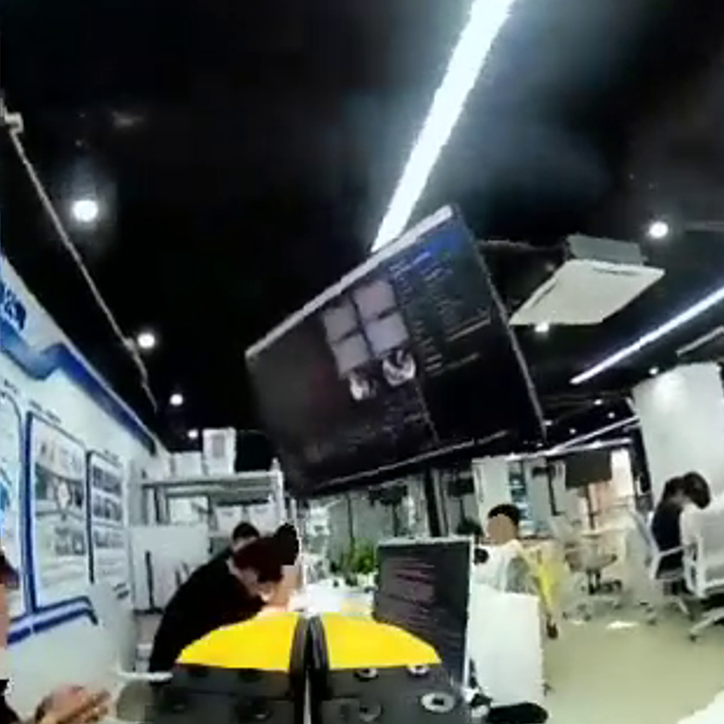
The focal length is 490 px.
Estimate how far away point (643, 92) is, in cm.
166.9
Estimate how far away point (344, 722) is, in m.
0.07
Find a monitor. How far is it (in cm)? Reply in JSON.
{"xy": [393, 374], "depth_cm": 78.4}
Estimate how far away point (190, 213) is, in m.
2.60
